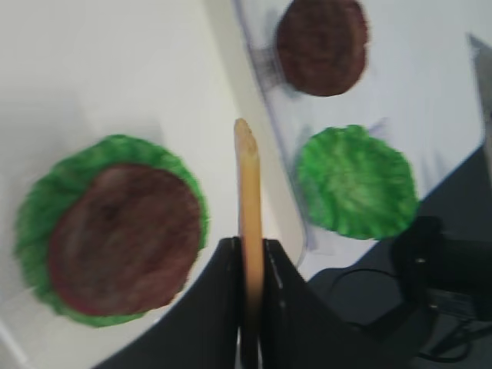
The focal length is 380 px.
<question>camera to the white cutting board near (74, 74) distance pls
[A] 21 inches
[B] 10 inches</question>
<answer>[B] 10 inches</answer>
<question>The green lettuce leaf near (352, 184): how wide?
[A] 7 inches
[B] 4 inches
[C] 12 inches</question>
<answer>[B] 4 inches</answer>
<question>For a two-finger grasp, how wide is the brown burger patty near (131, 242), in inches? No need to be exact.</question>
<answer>3 inches</answer>
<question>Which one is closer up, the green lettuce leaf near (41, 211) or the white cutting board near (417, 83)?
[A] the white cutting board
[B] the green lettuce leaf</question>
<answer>[B] the green lettuce leaf</answer>
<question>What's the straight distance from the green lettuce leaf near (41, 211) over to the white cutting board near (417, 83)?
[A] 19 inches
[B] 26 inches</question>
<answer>[A] 19 inches</answer>
